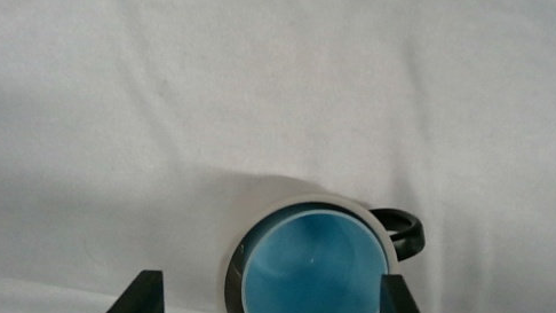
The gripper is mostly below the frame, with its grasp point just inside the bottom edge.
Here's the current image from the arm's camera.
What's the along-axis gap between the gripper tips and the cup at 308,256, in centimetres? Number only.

9.7

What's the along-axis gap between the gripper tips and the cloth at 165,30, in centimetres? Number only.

12.0

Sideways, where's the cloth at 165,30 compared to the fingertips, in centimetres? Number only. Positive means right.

-7.3

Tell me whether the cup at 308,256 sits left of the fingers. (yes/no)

no

